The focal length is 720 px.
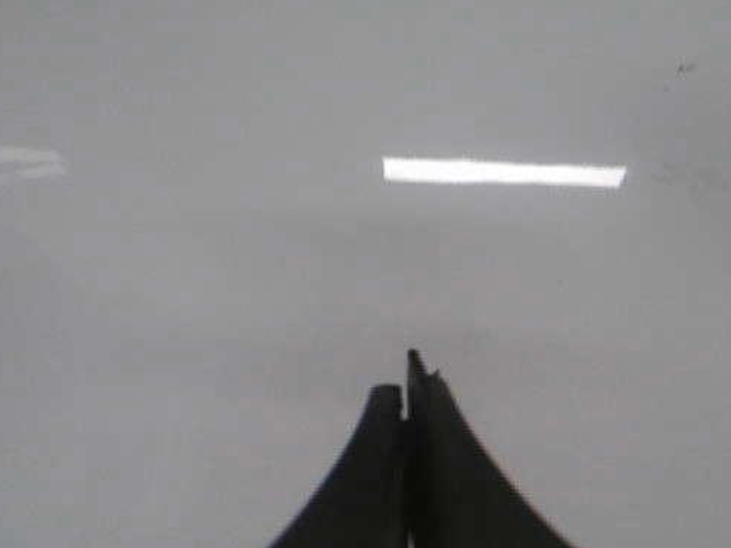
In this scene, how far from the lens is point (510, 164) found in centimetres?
37.3

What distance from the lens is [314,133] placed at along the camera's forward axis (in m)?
0.382

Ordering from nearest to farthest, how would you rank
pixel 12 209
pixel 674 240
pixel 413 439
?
pixel 413 439 → pixel 674 240 → pixel 12 209

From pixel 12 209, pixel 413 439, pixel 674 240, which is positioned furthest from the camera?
pixel 12 209

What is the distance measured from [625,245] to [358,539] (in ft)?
1.082

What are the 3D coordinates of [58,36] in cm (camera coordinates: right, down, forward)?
(-16.3, -12.7, 39.2)

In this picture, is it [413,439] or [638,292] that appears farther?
[638,292]

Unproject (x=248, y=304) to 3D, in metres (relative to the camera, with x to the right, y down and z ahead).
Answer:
(-0.063, 0.016, 0.395)

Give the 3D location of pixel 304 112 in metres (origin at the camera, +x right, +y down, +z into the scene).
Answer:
(-0.032, -0.085, 0.382)

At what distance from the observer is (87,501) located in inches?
16.38

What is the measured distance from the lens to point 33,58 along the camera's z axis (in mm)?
394

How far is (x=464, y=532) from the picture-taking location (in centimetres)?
7.5

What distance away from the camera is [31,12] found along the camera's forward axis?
39.2cm

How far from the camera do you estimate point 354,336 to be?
0.390 m

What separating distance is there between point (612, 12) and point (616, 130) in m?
0.060

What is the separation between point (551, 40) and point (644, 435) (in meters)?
0.211

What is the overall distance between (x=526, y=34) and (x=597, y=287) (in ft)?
0.447

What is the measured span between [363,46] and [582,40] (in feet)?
0.372

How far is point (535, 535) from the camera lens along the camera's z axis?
7.4 cm

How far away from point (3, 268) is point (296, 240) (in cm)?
16.2

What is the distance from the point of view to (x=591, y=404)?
1.250ft

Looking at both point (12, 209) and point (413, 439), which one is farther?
point (12, 209)
